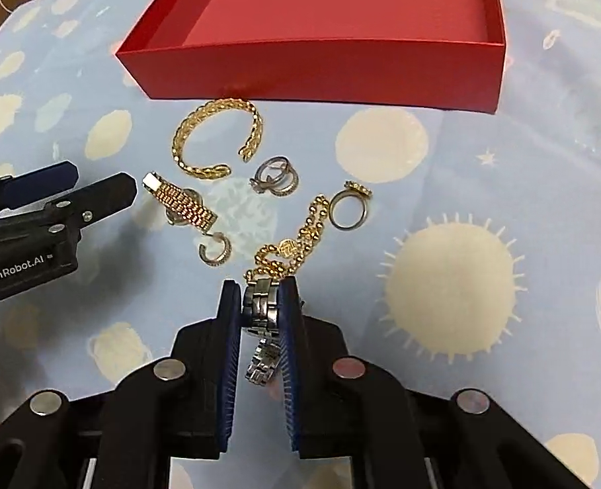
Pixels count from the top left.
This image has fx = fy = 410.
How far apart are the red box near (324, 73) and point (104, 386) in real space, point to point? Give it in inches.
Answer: They're about 8.3 inches apart.
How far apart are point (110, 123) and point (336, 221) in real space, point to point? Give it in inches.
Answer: They're about 7.8 inches apart.
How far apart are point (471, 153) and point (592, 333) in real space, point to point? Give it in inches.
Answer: They're about 4.3 inches apart.
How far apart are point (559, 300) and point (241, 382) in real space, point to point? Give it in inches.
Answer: They're about 5.9 inches apart.
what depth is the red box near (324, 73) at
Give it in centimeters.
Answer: 20.7 centimeters, roughly.
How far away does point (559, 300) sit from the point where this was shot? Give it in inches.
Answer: The depth is 6.2 inches.
